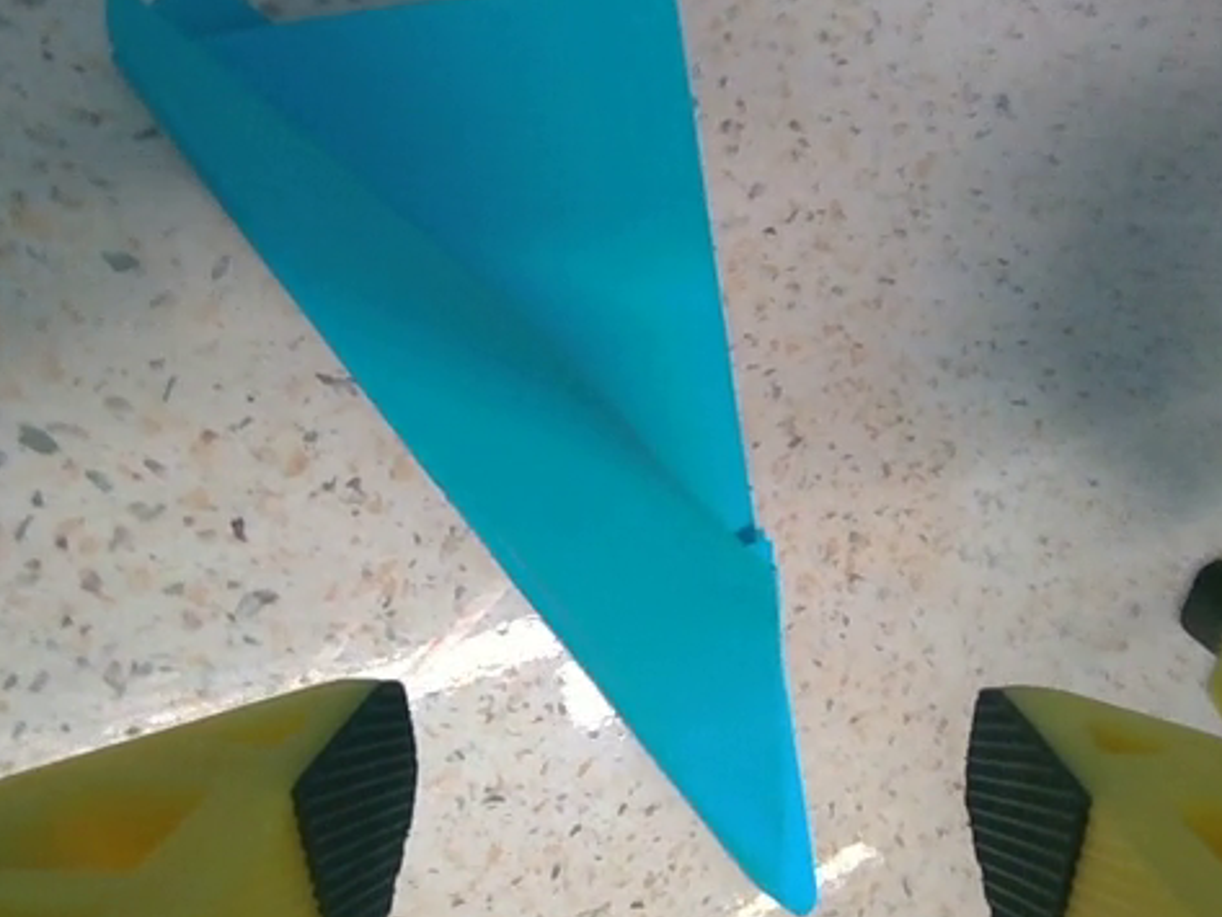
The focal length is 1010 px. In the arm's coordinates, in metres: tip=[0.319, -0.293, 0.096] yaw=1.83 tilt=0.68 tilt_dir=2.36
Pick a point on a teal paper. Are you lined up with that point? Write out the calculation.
Teal paper: at (461, 179)
Where the gripper would land if it went straight down: (396, 509)
Offset right in the picture ≈ 0.008 m
Offset up in the picture ≈ 0.052 m
Picture right, in the arm's axes = (cos(yaw), sin(yaw)) = (cos(1.83), sin(1.83)) = (-0.256, 0.967)
Picture up, in the arm's axes = (-sin(yaw), cos(yaw)) = (-0.967, -0.256)
Move = offset right * picture right + offset up * picture up = 0.008 * (-0.256, 0.967) + 0.052 * (-0.967, -0.256) = (-0.052, -0.006) m
Goal = tip + move = (0.319, -0.293) + (-0.052, -0.006) = (0.267, -0.299) m
Distance to move = sqrt((-0.052)^2 + (-0.006)^2) = 0.052 m
Lined up (within 0.02 m)? 0.052 >= 0.02, so no
